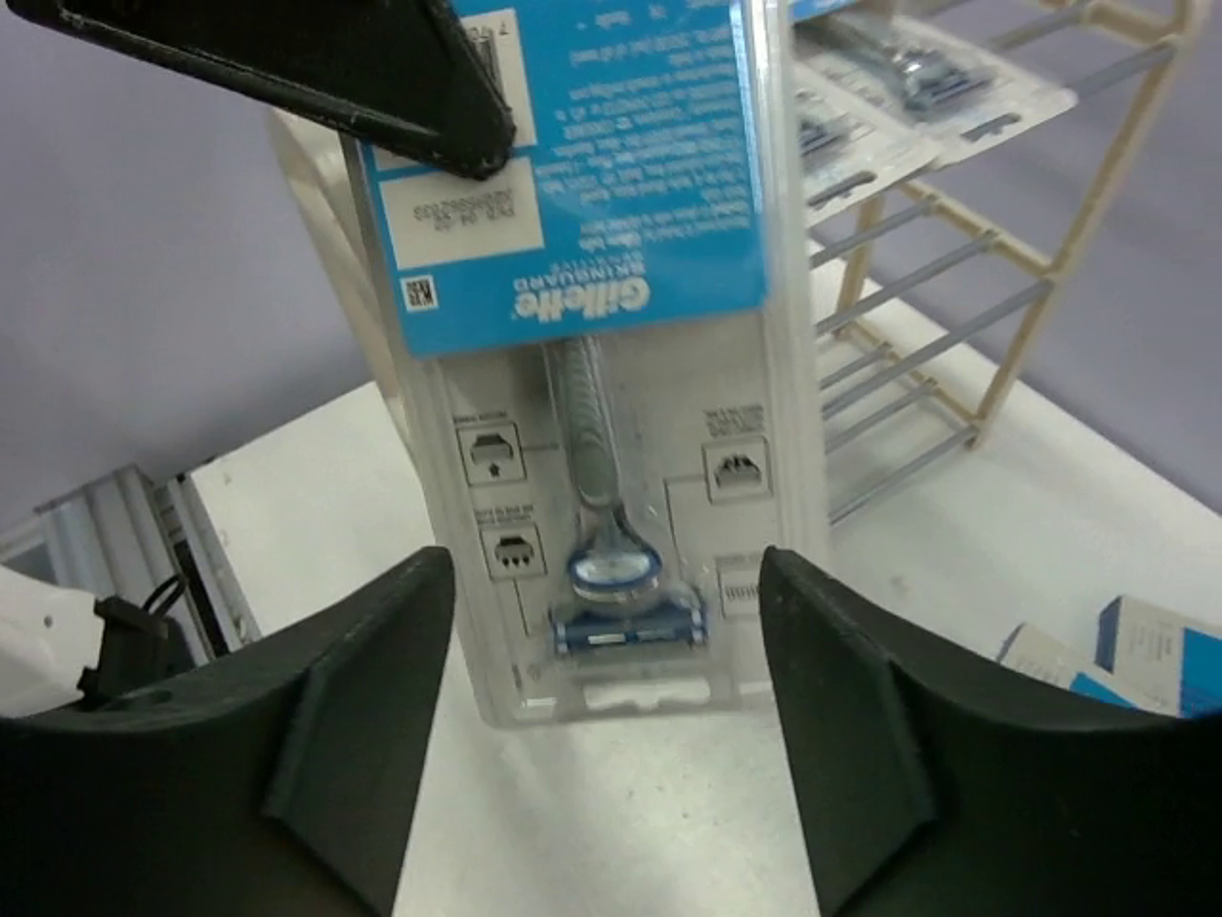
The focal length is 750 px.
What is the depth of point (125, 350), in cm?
65.1
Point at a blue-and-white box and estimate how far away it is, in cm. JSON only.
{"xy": [1033, 654], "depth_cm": 48.9}
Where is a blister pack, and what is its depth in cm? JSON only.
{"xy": [940, 85], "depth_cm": 36.4}
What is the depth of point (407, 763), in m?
0.12
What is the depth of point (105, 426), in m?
0.68
